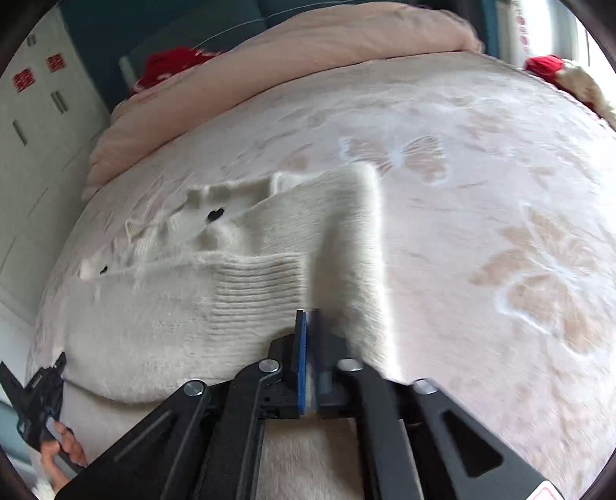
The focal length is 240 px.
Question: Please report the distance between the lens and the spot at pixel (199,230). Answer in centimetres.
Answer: About 23.1 centimeters.

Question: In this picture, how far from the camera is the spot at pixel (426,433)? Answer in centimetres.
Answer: About 4.9 centimeters.

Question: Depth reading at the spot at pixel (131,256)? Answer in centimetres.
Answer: About 25.8 centimeters.

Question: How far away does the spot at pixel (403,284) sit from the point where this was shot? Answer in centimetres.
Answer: About 14.7 centimeters.

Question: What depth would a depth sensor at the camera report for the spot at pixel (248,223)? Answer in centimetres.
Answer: About 20.6 centimeters.

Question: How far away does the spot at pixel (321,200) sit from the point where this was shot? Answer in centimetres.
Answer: About 19.2 centimeters.

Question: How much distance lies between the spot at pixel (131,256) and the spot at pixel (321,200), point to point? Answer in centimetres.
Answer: About 25.7 centimeters.

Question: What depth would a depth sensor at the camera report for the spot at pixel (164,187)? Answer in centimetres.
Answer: About 36.6 centimeters.

